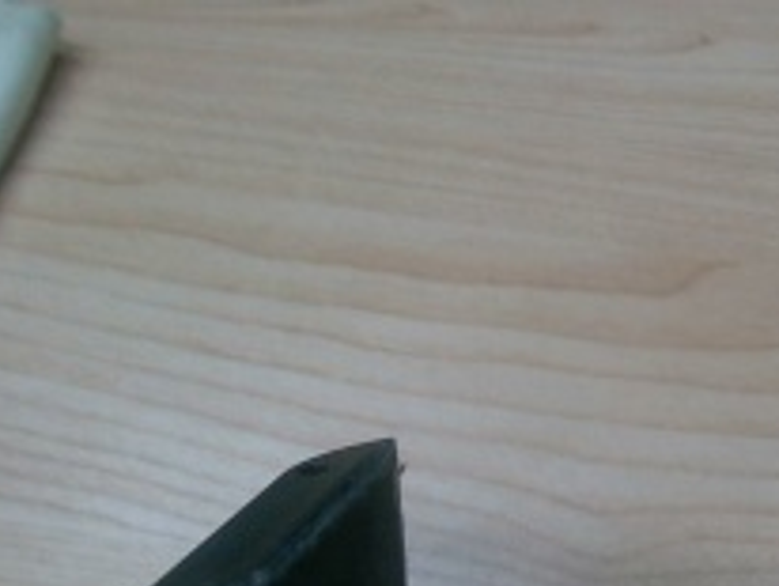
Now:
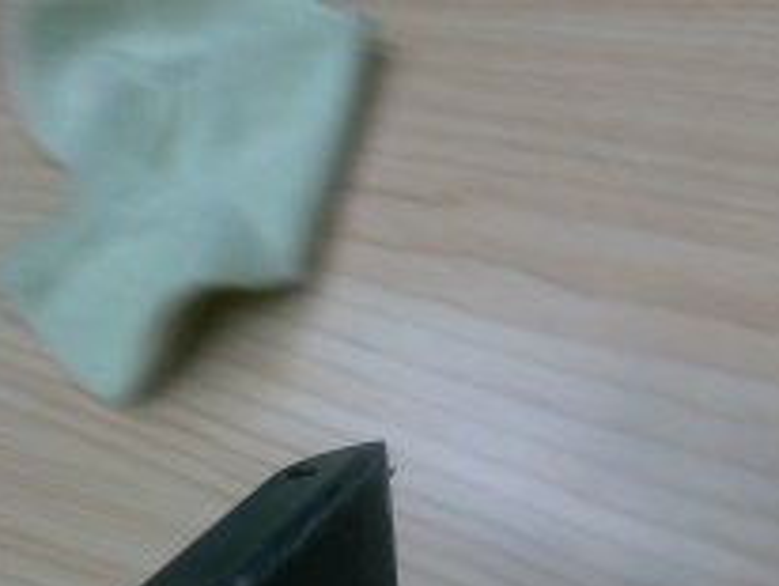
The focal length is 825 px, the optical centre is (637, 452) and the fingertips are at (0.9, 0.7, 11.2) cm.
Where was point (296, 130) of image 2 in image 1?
out of view
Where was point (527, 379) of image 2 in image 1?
[198, 331]
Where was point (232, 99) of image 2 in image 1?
out of view
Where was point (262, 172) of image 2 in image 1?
out of view
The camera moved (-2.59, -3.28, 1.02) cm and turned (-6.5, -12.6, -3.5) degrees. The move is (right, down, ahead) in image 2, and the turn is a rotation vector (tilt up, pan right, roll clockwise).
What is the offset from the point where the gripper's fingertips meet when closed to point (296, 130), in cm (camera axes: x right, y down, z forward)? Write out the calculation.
Match in image 1: out of view, so can't triangulate
Depth by eye ≈ 19.6 cm
Right of the camera = (x - centre x) × depth / focal length = (296 - 637) × 19.6 / 825 = -8.1 cm
Down from the camera = (y - centre y) × depth / focal length = (130 - 452) × 19.6 / 825 = -7.6 cm
Offset = (right, down, depth) - fingertips = (-8.1, -7.6, 19.6) - (0.9, 0.7, 11.2) = (-9.0, -8.3, 8.4) cm
Between the fingers? no
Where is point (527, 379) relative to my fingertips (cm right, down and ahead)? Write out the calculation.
Match in image 1: (198, 331)
Lens distortion: small
Without the rotation = (198, 331) rotated by (6.5, 12.6, 3.5) degrees = (412, 228)
Disparity in y = 228 - 379 = -151 px
Pixels from centre = 228 - 452 = -224 px
Depth = (focal length × move down - pixels from centre × move ahead) / disparity = (825 × (-3.28) - (-224) × 1.02) / (-151) = (-2706 - (-228.48)) / (-151) = -2477.52 / (-151) = 16.4 cm
Right of the camera = (x - centre x) × depth / focal length = (527 - 637) × 16.4 / 825 = -2.2 cm
Down from the camera = (y - centre y) × depth / focal length = (379 - 452) × 16.4 / 825 = -1.5 cm
Offset = (right, down, depth) - fingertips = (-2.2, -1.5, 16.4) - (0.9, 0.7, 11.2) = (-3.1, -2.2, 5.2) cm
Between the fingers? no
